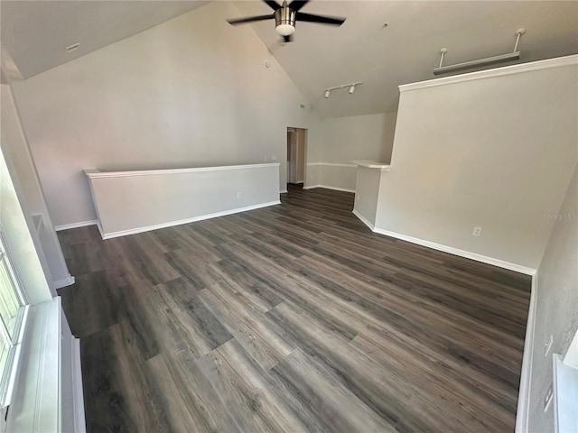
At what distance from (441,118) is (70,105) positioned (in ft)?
18.3

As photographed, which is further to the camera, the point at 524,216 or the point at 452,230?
the point at 452,230

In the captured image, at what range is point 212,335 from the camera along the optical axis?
1833 mm

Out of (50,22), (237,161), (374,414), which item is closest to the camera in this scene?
(374,414)

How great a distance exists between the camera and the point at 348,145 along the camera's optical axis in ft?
24.5

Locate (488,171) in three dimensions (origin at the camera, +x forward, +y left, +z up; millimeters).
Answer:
(2850, -2486, 558)

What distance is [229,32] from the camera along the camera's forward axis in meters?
5.11

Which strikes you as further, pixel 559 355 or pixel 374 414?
pixel 374 414

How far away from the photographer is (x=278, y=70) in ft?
20.4

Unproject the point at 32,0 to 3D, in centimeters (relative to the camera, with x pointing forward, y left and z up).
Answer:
(159, 178, 151)

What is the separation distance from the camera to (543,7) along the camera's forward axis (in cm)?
274

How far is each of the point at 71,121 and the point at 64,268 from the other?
2.74 m

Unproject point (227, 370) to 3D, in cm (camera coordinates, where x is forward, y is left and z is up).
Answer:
(154, 42, -104)

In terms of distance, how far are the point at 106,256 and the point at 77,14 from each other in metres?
2.64

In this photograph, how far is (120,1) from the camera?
7.94 feet

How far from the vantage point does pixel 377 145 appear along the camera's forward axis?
683 centimetres

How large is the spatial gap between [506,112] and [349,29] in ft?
9.87

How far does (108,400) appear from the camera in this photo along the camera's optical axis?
1.34m

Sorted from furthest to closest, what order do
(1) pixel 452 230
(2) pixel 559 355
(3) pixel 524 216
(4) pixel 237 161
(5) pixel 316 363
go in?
(4) pixel 237 161, (1) pixel 452 230, (3) pixel 524 216, (5) pixel 316 363, (2) pixel 559 355

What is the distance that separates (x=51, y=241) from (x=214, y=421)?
2343 mm

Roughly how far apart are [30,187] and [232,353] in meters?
2.35

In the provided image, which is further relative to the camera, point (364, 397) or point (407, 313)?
point (407, 313)

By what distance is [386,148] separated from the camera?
666 cm
